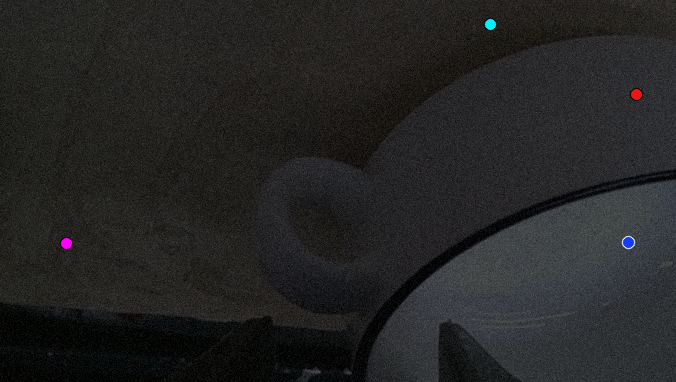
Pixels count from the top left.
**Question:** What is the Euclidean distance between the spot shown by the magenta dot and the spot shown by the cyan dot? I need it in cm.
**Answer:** 12

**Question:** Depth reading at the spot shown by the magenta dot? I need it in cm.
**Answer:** 16

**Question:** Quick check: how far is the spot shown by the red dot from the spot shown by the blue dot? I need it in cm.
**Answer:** 7

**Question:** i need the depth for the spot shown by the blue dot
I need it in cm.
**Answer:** 16

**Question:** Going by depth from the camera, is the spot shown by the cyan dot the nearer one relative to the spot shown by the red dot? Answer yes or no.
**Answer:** No.

